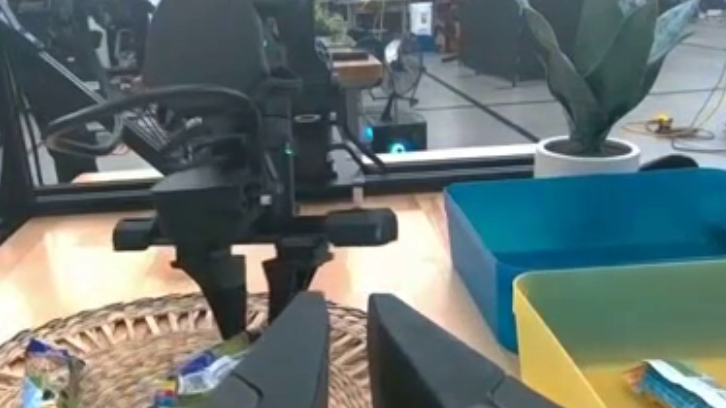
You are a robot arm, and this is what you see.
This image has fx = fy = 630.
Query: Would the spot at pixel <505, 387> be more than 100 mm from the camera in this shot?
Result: No.
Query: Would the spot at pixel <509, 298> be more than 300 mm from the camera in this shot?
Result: Yes.
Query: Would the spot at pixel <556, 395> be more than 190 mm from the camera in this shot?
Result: Yes.
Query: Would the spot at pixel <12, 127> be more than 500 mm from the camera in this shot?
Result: Yes.
